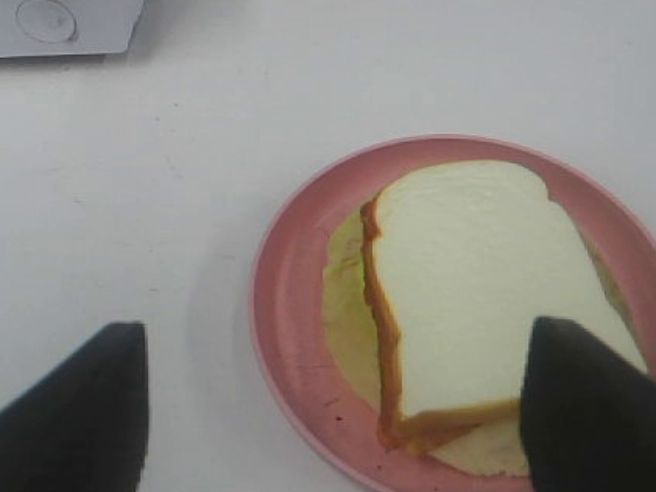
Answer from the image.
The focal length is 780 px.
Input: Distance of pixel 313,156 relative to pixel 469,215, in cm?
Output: 13.1 centimeters
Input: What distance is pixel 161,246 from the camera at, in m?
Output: 0.441 meters
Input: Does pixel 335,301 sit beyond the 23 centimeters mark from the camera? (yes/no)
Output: Yes
